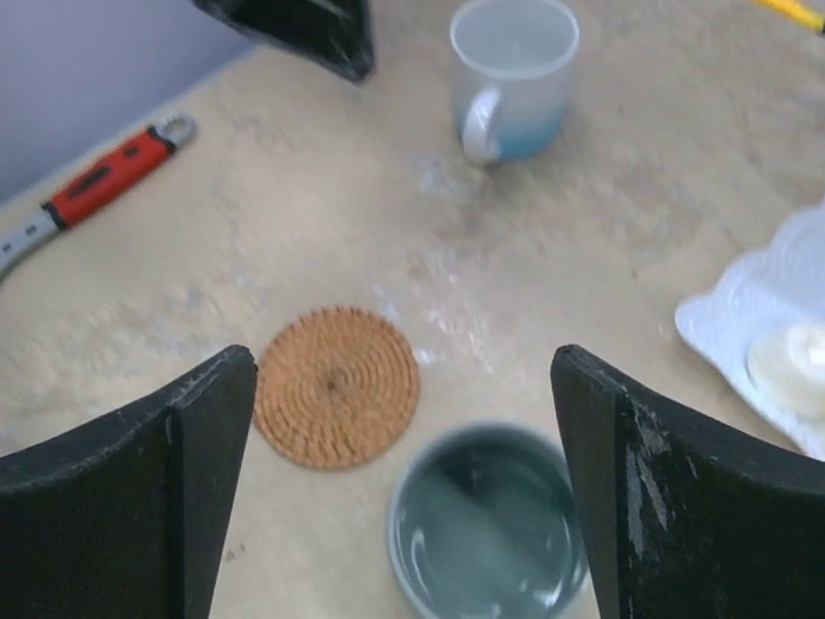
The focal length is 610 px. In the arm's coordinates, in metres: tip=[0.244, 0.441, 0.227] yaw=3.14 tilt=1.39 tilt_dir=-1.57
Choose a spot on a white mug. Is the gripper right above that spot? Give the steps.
White mug: at (514, 27)
Where the gripper would land: (421, 473)
Gap right in the picture: about 0.072 m
Gap up in the picture: about 0.327 m
Picture right, in the arm's axes = (cos(yaw), sin(yaw)) = (cos(3.14), sin(3.14)) = (-1.000, 0.002)
Picture up, in the arm's axes = (-sin(yaw), cos(yaw)) = (-0.002, -1.000)
Move = gap right * picture right + gap up * picture up = 0.072 * (-1.000, 0.002) + 0.327 * (-0.002, -1.000) = (-0.073, -0.327) m
Target = tip + move = (0.244, 0.441) + (-0.073, -0.327) = (0.171, 0.114) m
Length of the move = sqrt((-0.073)^2 + (-0.327)^2) = 0.335 m
Lined up (within 0.02 m)? 0.335 >= 0.02, so no
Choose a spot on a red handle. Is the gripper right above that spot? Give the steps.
Red handle: at (134, 159)
Where the gripper would land: (421, 473)
Gap right in the picture: about -0.226 m
Gap up in the picture: about 0.262 m
Picture right, in the arm's axes = (cos(yaw), sin(yaw)) = (cos(3.14), sin(3.14)) = (-1.000, 0.002)
Picture up, in the arm's axes = (-sin(yaw), cos(yaw)) = (-0.002, -1.000)
Move = gap right * picture right + gap up * picture up = -0.226 * (-1.000, 0.002) + 0.262 * (-0.002, -1.000) = (0.225, -0.262) m
Target = tip + move = (0.244, 0.441) + (0.225, -0.262) = (0.469, 0.179) m
Length of the move = sqrt(0.225^2 + (-0.262)^2) = 0.345 m
Lined up (within 0.02 m)? 0.345 >= 0.02, so no
